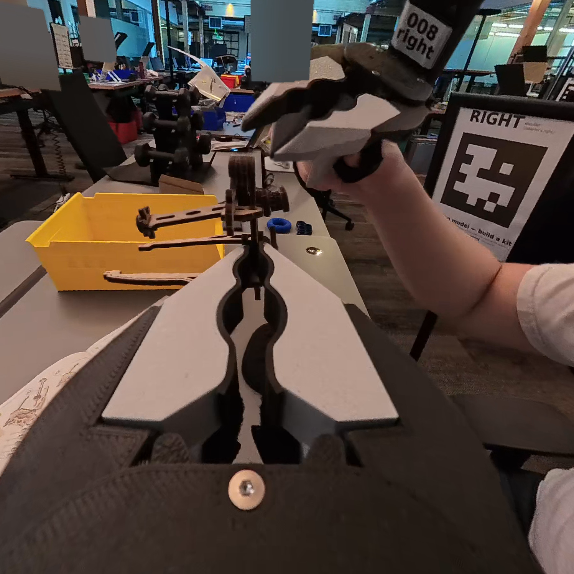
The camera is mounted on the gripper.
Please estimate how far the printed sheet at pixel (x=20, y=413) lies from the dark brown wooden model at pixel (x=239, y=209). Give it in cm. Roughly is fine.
Estimated: 36 centimetres.

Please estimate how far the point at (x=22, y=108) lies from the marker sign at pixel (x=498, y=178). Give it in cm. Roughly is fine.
Estimated: 288 centimetres.

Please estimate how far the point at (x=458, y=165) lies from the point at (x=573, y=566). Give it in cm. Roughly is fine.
Estimated: 64 centimetres.

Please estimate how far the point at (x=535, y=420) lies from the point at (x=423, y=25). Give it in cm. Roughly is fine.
Estimated: 60 centimetres.

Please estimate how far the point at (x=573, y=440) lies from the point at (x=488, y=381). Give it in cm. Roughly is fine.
Estimated: 100 centimetres.

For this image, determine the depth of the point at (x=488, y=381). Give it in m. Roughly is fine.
Roughly 1.44 metres from the viewpoint.

